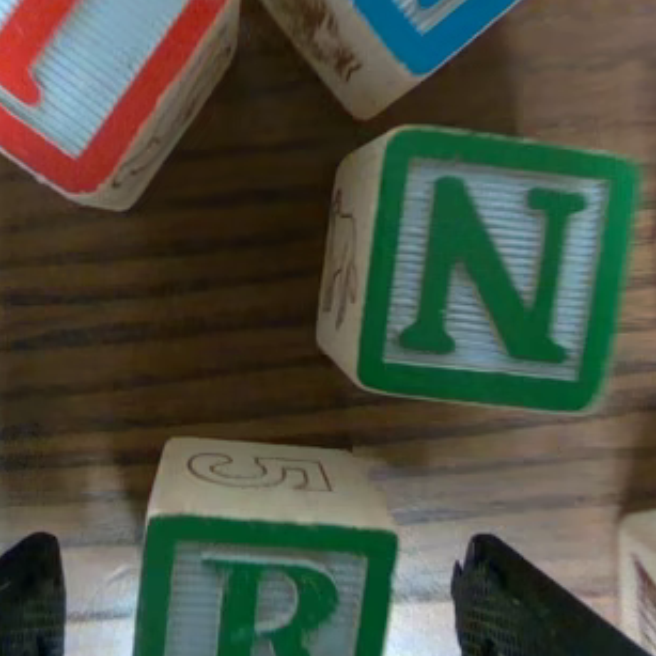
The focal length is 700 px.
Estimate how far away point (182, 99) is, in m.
0.082
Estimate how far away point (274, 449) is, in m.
0.106
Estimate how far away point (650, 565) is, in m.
0.107
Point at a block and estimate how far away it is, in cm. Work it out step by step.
Position in the image: (272, 535)
Opposite edges: (143, 573), (389, 595)
Apparent span = √((389 - 143)² + (595 - 573)²) = 247 px
Physical span ≈ 2.9 cm
Depth = focal length · physical span / apparent span = 700 · 2.9 / 247 = 8.2 cm
